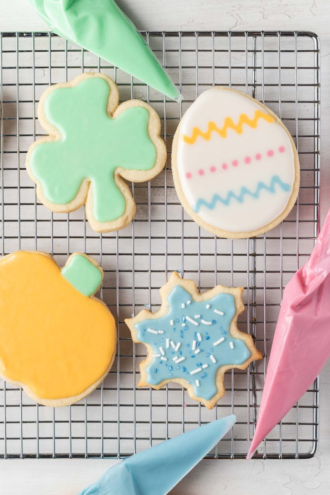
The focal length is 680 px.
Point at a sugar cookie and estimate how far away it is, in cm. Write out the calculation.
Location: (94, 150)
Endpoints: (90, 73), (99, 231)
Span in pixels = sqrt((99 - 90)^2 + (231 - 73)^2) = 158 px
Physical span ≈ 9.0 cm
Depth = focal length * physical span / span in pixels = 680 * 9.0 / 158 = 38.7 cm
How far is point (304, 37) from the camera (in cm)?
40.2
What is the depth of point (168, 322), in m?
0.39
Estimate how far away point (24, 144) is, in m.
0.40
